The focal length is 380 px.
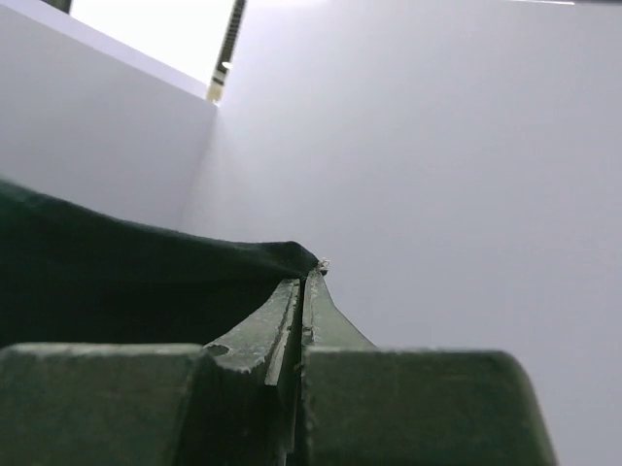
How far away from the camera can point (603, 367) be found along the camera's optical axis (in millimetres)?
339

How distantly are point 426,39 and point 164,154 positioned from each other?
2.400ft

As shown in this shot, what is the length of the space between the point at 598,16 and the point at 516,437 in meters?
0.512

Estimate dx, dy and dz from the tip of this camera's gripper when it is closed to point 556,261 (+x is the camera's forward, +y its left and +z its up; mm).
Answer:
(233, -245, -13)

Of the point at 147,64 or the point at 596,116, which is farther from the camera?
the point at 147,64

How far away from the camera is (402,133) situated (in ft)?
1.840

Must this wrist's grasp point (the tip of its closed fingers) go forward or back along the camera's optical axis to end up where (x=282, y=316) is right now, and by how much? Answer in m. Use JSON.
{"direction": "back", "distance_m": 0.052}

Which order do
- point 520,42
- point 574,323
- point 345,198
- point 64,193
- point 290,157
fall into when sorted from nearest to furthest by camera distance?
point 574,323 < point 520,42 < point 345,198 < point 290,157 < point 64,193

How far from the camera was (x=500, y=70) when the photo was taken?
465mm

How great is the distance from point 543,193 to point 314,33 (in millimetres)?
573

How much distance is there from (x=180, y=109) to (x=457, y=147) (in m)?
0.776

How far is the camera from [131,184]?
980 millimetres

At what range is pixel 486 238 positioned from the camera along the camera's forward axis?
44.1 centimetres

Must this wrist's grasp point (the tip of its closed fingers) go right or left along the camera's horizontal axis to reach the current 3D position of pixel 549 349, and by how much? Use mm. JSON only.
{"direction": "right", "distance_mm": 232}

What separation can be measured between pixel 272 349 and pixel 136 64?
1021 mm

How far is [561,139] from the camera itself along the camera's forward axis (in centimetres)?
40.1

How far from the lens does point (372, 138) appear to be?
60.4 cm

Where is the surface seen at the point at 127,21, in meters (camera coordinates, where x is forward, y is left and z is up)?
(1.546, 0.781, 0.856)

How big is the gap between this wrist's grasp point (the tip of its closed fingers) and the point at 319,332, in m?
0.064

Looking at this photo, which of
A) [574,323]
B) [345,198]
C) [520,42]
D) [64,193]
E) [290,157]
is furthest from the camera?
[64,193]

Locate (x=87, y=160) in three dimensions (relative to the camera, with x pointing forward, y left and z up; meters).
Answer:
(0.895, 0.545, 0.166)

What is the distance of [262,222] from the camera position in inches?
30.87

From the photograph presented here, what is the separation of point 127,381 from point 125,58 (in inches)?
41.06

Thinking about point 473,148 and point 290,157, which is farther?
point 290,157

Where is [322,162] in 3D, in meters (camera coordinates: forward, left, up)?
(0.682, -0.006, 0.122)

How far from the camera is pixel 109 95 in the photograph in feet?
2.901

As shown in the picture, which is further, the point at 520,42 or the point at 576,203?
the point at 520,42
